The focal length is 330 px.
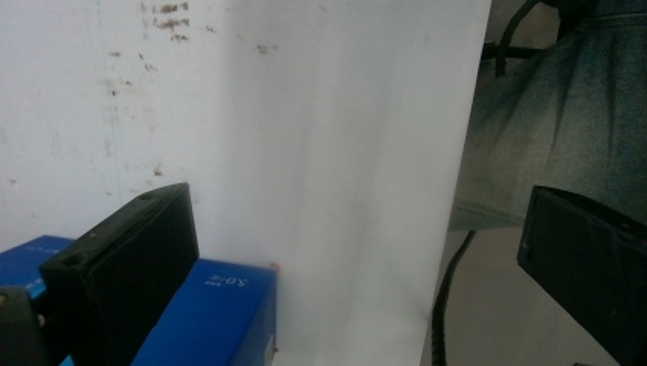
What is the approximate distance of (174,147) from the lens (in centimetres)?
28.8

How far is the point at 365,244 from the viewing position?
11.35 inches

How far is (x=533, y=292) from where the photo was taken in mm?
1034

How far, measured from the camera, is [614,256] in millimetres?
65

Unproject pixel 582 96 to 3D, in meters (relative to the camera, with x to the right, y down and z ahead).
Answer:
(0.274, -0.092, 0.349)

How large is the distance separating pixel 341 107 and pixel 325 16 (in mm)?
67

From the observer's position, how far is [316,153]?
10.73 inches

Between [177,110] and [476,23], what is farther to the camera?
[177,110]

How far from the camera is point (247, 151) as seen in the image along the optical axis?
0.280 m

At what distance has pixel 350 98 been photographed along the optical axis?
25.7 centimetres

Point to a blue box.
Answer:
(209, 316)

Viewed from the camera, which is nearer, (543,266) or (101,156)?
(543,266)

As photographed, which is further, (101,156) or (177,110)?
(101,156)

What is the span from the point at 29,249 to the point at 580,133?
557 mm

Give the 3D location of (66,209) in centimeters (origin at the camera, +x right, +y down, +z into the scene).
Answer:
(-25.2, 2.6, 32.1)

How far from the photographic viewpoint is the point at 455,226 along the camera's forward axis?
1.429ft

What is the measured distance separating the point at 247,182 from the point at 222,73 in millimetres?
91

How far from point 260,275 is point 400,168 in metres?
0.154
